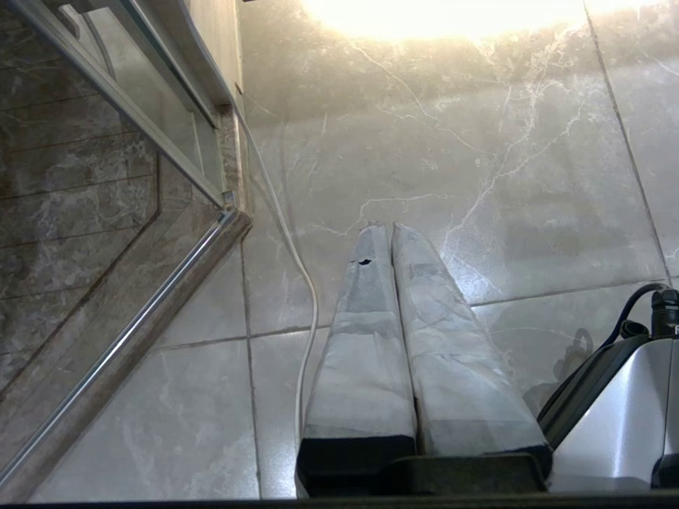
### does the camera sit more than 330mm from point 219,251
Yes.

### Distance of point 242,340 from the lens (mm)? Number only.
622

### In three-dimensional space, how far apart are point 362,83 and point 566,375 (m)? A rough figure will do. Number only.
0.52

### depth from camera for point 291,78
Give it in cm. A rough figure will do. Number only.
75

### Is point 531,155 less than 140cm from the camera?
Yes.

